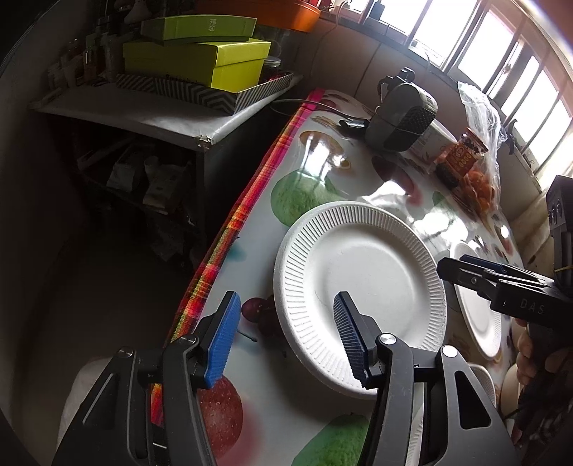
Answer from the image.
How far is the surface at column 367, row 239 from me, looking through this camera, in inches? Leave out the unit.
7.9
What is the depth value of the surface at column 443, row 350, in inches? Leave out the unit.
2.3
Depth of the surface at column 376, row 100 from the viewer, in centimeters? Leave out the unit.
50.7
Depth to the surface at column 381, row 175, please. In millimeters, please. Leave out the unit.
284
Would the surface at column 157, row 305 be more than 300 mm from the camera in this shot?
yes
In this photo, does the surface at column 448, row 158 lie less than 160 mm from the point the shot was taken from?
no
